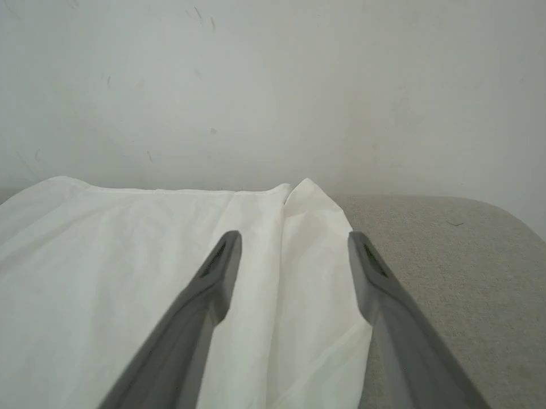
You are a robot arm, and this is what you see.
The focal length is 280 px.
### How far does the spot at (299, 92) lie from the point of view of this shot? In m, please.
0.417

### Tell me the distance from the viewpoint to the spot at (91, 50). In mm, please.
421

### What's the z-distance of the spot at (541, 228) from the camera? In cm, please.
50.0

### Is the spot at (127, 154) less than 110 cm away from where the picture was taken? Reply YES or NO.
YES

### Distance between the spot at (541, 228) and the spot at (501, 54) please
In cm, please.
36.4

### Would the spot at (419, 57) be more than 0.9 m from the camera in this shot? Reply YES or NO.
NO

